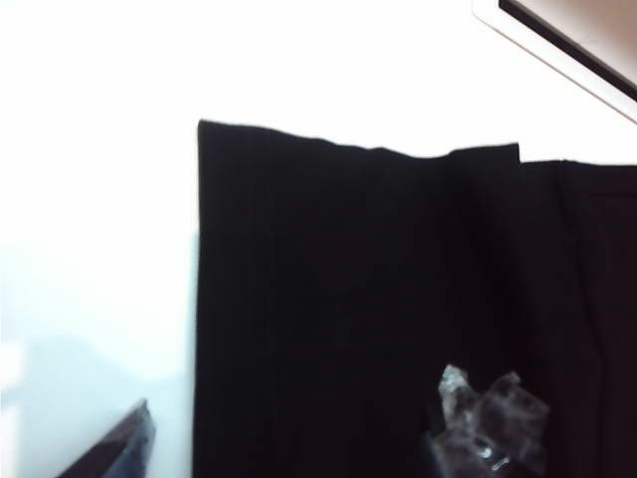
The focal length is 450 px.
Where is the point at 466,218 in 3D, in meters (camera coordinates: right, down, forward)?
(0.053, -0.008, 0.172)

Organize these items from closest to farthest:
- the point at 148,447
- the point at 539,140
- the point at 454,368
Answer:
the point at 148,447 < the point at 454,368 < the point at 539,140

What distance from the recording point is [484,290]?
166 millimetres

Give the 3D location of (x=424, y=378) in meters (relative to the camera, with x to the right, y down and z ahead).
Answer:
(0.031, 0.044, 0.143)

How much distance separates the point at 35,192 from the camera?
0.111 meters

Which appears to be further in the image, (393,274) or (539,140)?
(539,140)

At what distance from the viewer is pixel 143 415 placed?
0.097 m

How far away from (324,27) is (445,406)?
139mm

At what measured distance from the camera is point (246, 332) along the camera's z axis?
0.410ft

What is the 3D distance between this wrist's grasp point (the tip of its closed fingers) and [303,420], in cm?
3.1

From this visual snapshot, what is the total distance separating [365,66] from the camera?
0.563ft

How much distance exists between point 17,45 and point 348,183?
0.101m

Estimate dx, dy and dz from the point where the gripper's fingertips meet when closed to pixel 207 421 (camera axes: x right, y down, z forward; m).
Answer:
(-0.021, 0.008, 0.019)

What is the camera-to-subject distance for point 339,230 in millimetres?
148

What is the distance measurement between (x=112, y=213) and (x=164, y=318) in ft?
0.099

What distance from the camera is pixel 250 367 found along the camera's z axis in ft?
0.402

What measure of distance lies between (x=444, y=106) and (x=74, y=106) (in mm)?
133

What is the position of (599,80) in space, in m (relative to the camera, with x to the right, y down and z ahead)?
(0.147, -0.087, 0.245)

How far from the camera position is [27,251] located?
107 millimetres

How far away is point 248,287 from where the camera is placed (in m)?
0.129

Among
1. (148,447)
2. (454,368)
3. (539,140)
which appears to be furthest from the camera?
(539,140)

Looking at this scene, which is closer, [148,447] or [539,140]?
[148,447]

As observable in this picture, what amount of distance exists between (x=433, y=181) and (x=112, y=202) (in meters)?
0.110

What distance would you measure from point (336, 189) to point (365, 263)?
2.7 cm

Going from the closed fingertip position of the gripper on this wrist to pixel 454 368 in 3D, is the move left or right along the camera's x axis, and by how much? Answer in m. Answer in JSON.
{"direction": "right", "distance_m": 0.051}

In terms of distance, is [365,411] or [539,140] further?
[539,140]
